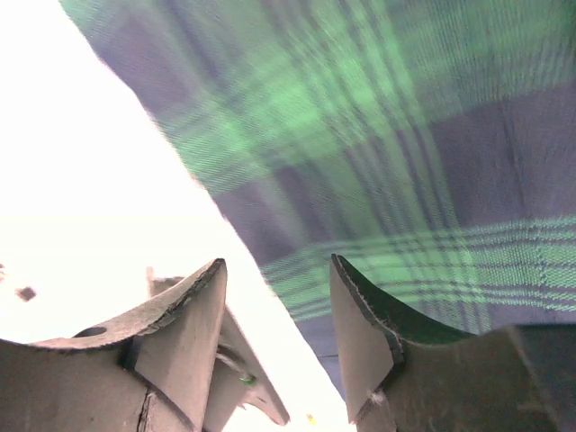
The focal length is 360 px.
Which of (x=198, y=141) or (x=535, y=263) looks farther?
(x=198, y=141)

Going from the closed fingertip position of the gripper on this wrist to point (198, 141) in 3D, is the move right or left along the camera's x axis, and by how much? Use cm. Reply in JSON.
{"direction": "left", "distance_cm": 4.1}

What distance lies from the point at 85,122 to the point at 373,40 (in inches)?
7.85

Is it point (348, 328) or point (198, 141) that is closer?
point (348, 328)

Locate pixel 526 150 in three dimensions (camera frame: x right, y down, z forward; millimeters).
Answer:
(70, -20, 105)

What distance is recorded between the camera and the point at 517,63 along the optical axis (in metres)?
0.093

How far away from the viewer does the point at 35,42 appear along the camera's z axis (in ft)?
0.668

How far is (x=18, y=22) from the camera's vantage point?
20.2 cm

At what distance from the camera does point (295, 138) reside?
14.8cm

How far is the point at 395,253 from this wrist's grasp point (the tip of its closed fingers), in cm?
5.3

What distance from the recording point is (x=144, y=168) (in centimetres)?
22.6

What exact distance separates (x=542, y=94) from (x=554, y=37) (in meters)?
0.014

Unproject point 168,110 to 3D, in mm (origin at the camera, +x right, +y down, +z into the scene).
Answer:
(-61, -55, 179)

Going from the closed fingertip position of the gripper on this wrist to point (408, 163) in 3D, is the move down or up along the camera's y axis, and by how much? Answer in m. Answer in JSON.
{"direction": "up", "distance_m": 0.039}

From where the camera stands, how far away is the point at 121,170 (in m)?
0.241

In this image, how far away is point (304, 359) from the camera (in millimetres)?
271

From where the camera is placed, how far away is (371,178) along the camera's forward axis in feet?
0.460

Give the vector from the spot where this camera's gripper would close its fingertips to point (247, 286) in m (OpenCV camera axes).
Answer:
(-0.024, 0.027, 0.095)

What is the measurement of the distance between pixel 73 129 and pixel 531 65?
0.259 m

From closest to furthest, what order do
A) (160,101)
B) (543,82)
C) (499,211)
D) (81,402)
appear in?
(81,402) < (543,82) < (499,211) < (160,101)

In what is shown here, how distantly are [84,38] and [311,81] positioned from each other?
0.132 meters

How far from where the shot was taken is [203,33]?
14.1 cm

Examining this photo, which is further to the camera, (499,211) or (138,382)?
(499,211)

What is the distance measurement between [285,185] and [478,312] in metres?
0.101

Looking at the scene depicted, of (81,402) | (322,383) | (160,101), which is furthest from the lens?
(322,383)

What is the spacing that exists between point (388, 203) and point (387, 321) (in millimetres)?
71

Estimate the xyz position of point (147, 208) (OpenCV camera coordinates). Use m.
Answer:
(-0.102, -0.007, 0.255)
